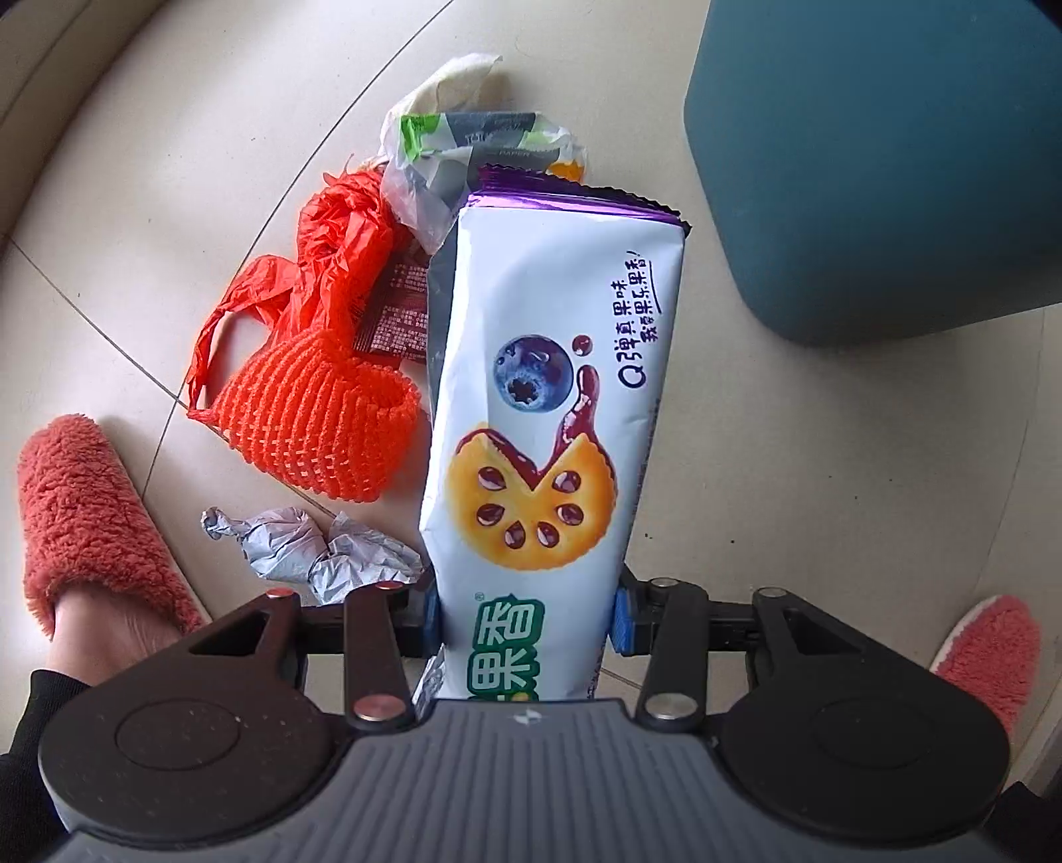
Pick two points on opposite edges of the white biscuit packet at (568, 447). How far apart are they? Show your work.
Actual size ≈ 4.3 cm
Edge pixels: (434, 426), (645, 460)
Size in the image = √((645 − 434)² + (460 − 426)²) = 214 px
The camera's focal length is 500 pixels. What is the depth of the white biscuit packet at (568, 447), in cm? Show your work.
Distance from the camera = focal length × actual size / size in the image = 500 × 4.3 / 214 = 10.0 cm
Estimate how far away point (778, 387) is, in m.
0.283
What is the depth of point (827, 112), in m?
0.127
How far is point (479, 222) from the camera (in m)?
0.087
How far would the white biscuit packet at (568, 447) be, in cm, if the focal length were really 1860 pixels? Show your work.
Distance from the camera = focal length × actual size / size in the image = 1860 × 4.3 / 214 = 37.4 cm
